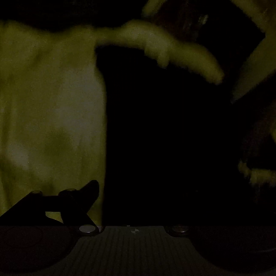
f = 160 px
Going straight from the surface at x=167, y=24 to the surface at x=193, y=33 covers 29.1 centimetres.
Out of the surface at x=183, y=17 and the surface at x=41, y=45, the one further from the camera is the surface at x=183, y=17.
From where the picture was taken, the surface at x=34, y=52 is about 25.6 centimetres away.
Comparing the surface at x=48, y=47 and the surface at x=167, y=24, the smaller distance from the camera belongs to the surface at x=48, y=47.
The surface at x=41, y=45 and the surface at x=183, y=17 are 148.5 centimetres apart.
Measured in 3D, the distance from the surface at x=173, y=25 to the surface at x=34, y=52 is 149.5 centimetres.
Measured from the camera, the surface at x=193, y=33 is 127.9 centimetres away.
In camera coordinates, the surface at x=173, y=25 has a depth of 125.7 centimetres.
